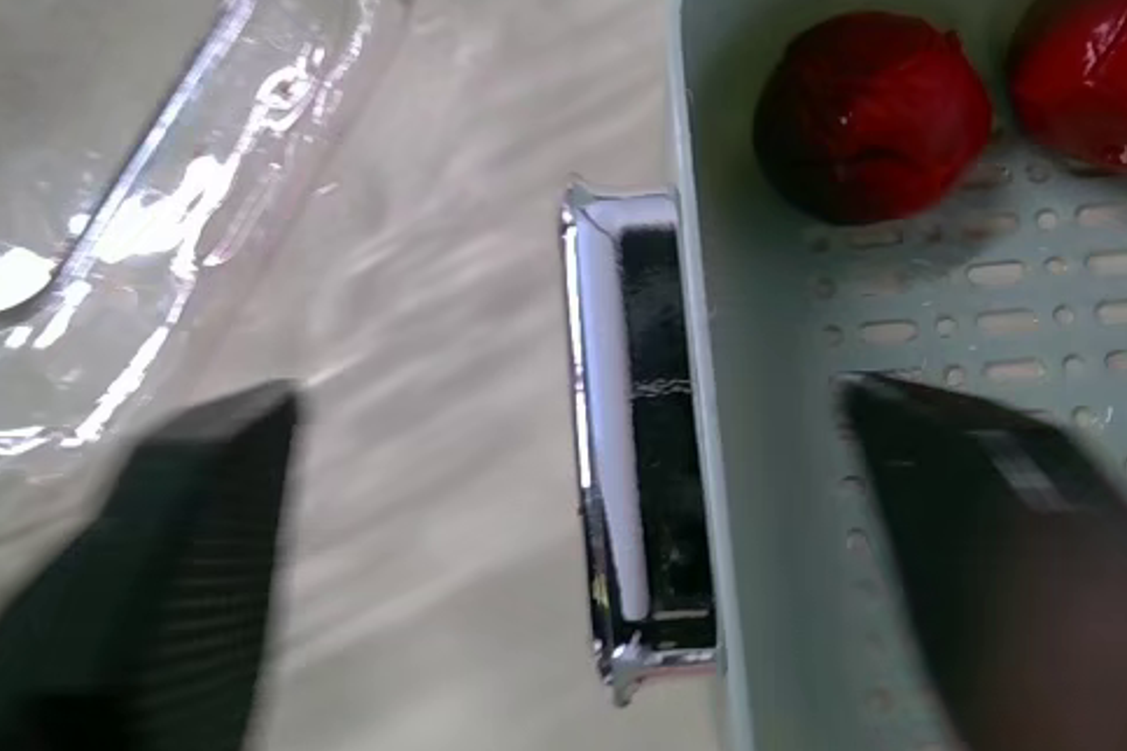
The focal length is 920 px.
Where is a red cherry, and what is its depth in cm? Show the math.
Position in the image: (873, 110)
Endpoints: (817, 26), (920, 211)
Span in pixels = √((920 − 817)² + (211 − 26)²) = 212 px
Actual span ≈ 3.1 cm
Depth = focal length × actual span ÷ span in pixels = 920 × 3.1 ÷ 212 = 13.5 cm
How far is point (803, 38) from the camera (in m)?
0.13
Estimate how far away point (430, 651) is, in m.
0.14
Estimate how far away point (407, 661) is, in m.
0.14
